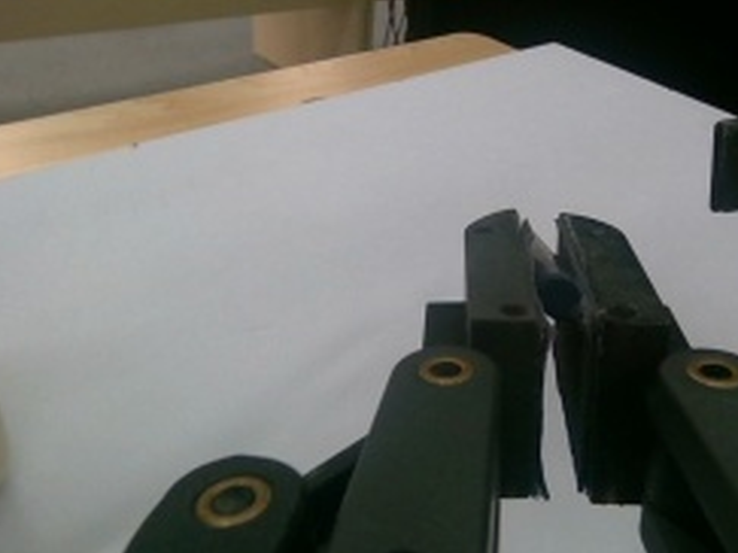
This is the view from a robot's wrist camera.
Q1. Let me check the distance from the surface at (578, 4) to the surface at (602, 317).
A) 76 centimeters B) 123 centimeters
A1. B)

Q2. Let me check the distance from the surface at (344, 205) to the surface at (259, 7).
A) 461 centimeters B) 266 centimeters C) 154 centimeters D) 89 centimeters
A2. C)

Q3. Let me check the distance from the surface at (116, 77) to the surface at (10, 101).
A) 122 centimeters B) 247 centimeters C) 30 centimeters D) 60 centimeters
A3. C)

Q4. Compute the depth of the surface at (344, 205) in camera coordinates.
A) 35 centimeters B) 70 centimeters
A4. A)

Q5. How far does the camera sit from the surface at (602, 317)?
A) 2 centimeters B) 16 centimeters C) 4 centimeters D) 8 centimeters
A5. D)

